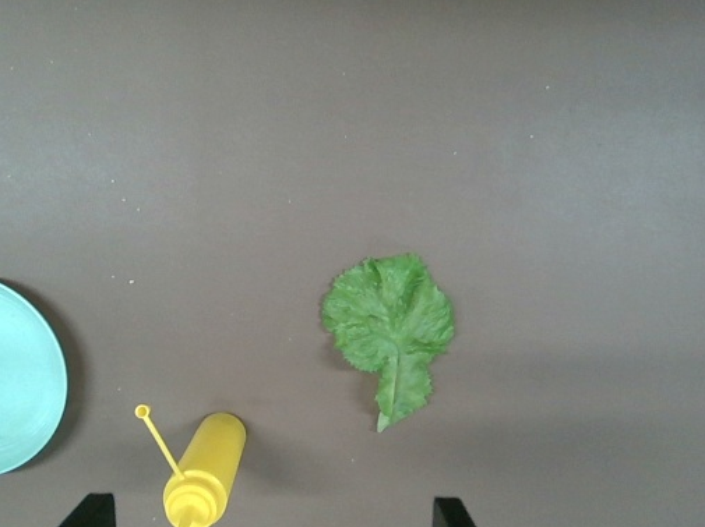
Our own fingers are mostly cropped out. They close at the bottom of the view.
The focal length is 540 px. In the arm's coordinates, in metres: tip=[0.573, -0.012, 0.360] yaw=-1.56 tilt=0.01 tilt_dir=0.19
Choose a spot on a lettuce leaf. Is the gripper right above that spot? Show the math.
Lettuce leaf: at (387, 317)
Spot straight below the gripper: (301, 336)
Error right in the picture ~ 0.082 m
Error up in the picture ~ 0.019 m
Picture right, in the arm's axes = (cos(yaw), sin(yaw)) = (cos(-1.56), sin(-1.56)) = (0.011, -1.000)
Picture up, in the arm's axes = (-sin(yaw), cos(yaw)) = (1.000, 0.011)
Move = error right * picture right + error up * picture up = 0.082 * (0.011, -1.000) + 0.019 * (1.000, 0.011) = (0.020, -0.082) m
New position = tip + move = (0.573, -0.012) + (0.020, -0.082) = (0.593, -0.094) m
Length of the move = sqrt(0.020**2 + (-0.082)**2) = 0.084 m
Lined up (within 0.02 m)? 0.084 >= 0.02, so no
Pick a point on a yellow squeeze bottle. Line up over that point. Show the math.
Yellow squeeze bottle: at (197, 488)
Spot straight below the gripper: (301, 336)
Error right in the picture ~ -0.072 m
Error up in the picture ~ -0.089 m
Picture right, in the arm's axes = (cos(yaw), sin(yaw)) = (cos(-1.56), sin(-1.56)) = (0.011, -1.000)
Picture up, in the arm's axes = (-sin(yaw), cos(yaw)) = (1.000, 0.011)
Move = error right * picture right + error up * picture up = -0.072 * (0.011, -1.000) + (-0.089) * (1.000, 0.011) = (-0.090, 0.071) m
New position = tip + move = (0.573, -0.012) + (-0.090, 0.071) = (0.483, 0.059) m
Length of the move = sqrt((-0.090)**2 + 0.071**2) = 0.115 m
Lined up before the move (within 0.02 m)? 0.115 >= 0.02, so no
